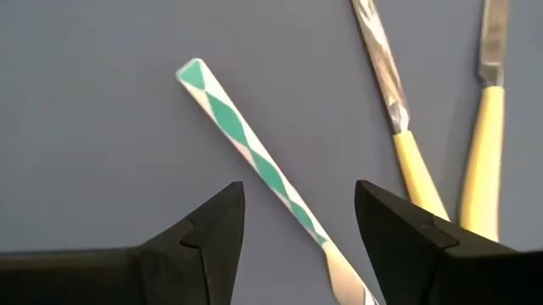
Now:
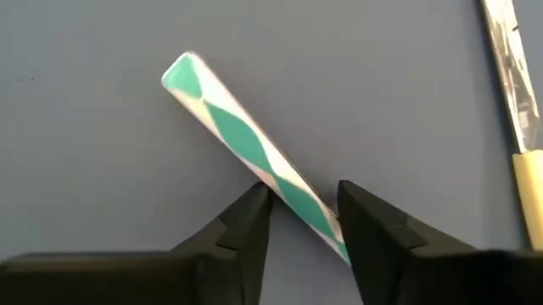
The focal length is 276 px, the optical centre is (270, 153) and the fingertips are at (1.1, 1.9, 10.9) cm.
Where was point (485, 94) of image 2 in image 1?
[370, 90]
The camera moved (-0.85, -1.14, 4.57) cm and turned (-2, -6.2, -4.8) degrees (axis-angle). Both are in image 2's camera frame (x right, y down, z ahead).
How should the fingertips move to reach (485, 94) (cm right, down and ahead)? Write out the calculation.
Match in image 1: (370, 90)
Lens distortion: small
Without the rotation = (370, 90) rotated by (2, 6.2, 4.8) degrees = (412, 87)
Disparity in x = 412 - 485 = -73 px
Pixels from centre = 412 - 270 = 142 px
Depth = (focal length * move right - pixels from centre * move ahead) / disparity = (276 * (-0.85) - 142 * 4.57) / (-73) = (-234.6 - 648.94) / (-73) = -883.54 / (-73) = 12.1 cm
Right of the camera: about 9.6 cm
Down from the camera: about -2.6 cm
Offset = (right, down, depth) - fingertips = (9.6, -2.6, 12.1) - (1.1, 1.9, 10.9) = (8.5, -4.5, 1.2) cm
Between the fingers? no
